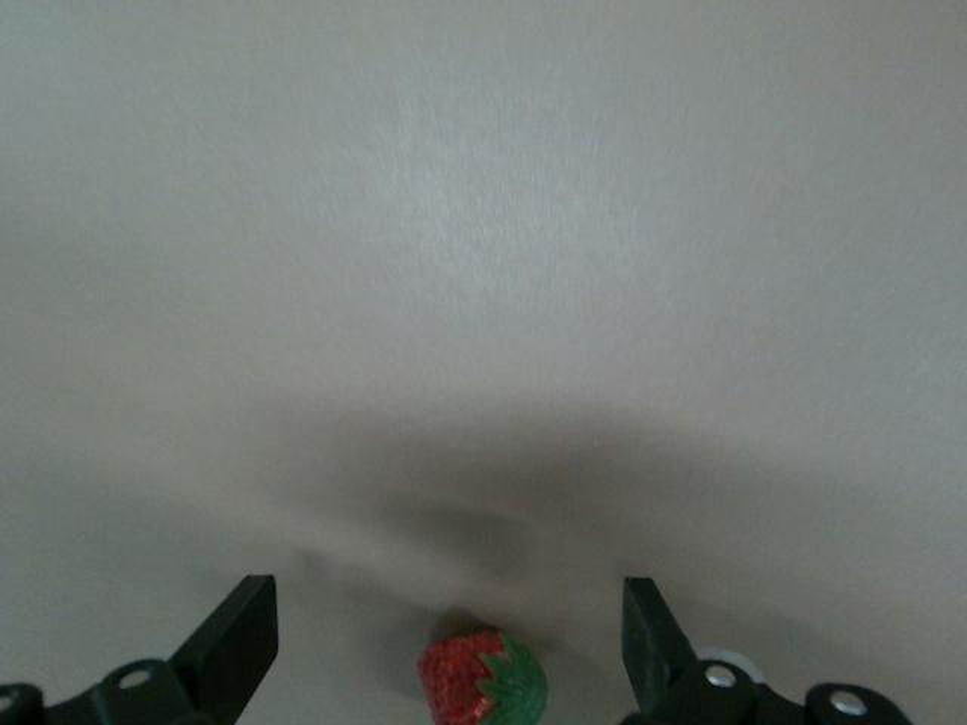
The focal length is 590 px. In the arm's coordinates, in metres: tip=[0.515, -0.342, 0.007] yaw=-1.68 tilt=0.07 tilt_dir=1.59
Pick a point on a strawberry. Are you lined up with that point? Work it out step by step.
Strawberry: at (484, 680)
Spot straight below the gripper: (457, 569)
Offset right in the picture: about 0.010 m
Offset up in the picture: about -0.019 m
Picture right, in the arm's axes = (cos(yaw), sin(yaw)) = (cos(-1.68), sin(-1.68)) = (-0.109, -0.994)
Picture up, in the arm's axes = (-sin(yaw), cos(yaw)) = (0.994, -0.109)
Move = offset right * picture right + offset up * picture up = 0.010 * (-0.109, -0.994) + (-0.019) * (0.994, -0.109) = (-0.020, -0.008) m
Goal = tip + move = (0.515, -0.342) + (-0.020, -0.008) = (0.495, -0.350) m
Length of the move = sqrt((-0.020)^2 + (-0.008)^2) = 0.022 m
Lined up (within 0.02 m)? 0.022 >= 0.02, so no
